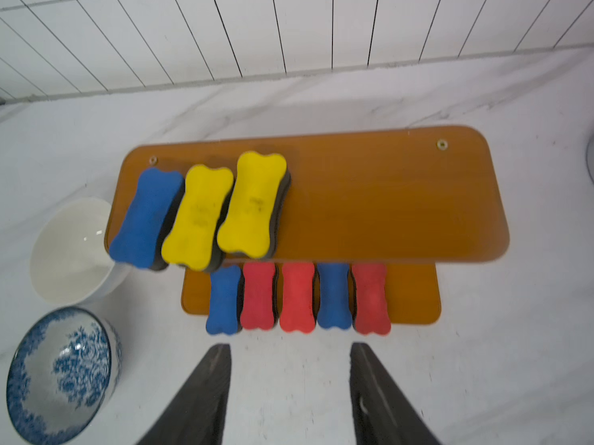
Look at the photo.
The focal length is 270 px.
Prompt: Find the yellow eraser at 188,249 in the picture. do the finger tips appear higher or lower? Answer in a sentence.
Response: In the picture, the finger tips appear lower than the yellow eraser at 188,249.

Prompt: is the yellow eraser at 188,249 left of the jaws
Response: yes

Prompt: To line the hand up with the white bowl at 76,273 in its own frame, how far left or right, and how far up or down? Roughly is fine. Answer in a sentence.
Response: The sideways and vertical offset from the gripper's axis to the white bowl at 76,273 is 29 cm to the left and 15 cm down.

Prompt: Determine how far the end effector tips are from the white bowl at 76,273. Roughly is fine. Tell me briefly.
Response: Looks like 39 cm.

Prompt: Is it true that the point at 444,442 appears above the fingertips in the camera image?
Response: No.

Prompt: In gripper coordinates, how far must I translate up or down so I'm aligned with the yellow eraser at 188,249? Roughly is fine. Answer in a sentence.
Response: For the arm to point straight at the yellow eraser at 188,249, its up/down shift in the end effector's frame is 2 cm down.

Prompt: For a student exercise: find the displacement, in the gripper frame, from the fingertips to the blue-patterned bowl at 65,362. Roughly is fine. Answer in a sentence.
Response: Move 27 cm to the left, 21 cm down and 14 cm forward.

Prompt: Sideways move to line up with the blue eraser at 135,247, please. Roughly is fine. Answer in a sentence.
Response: It's 11 cm to the left.

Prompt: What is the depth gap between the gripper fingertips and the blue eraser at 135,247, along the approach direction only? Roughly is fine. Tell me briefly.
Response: About 9 cm, forward only.

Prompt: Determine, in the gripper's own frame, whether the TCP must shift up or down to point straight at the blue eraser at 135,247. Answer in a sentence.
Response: In the end effector's frame, the vertical direction toward the blue eraser at 135,247 is down.

